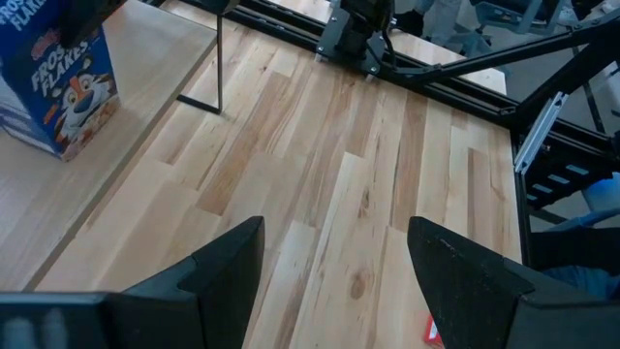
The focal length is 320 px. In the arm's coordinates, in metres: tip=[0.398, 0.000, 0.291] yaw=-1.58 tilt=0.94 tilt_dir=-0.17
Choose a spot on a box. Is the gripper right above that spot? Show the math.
Box: pixel (59, 92)
Going straight down, the gripper lands at: (265, 335)
Offset right in the picture ≈ -0.173 m
Offset up in the picture ≈ 0.123 m
Picture right, in the arm's axes = (cos(yaw), sin(yaw)) = (cos(-1.58), sin(-1.58)) = (-0.009, -1.000)
Picture up, in the arm's axes = (-sin(yaw), cos(yaw)) = (1.000, -0.009)
Move = offset right * picture right + offset up * picture up = -0.173 * (-0.009, -1.000) + 0.123 * (1.000, -0.009) = (0.125, 0.172) m
Goal = tip + move = (0.398, 0.000) + (0.125, 0.172) = (0.523, 0.172) m
Length of the move = sqrt(0.125^2 + 0.172^2) = 0.213 m
Lined up (within 0.02 m)? 0.213 >= 0.02, so no
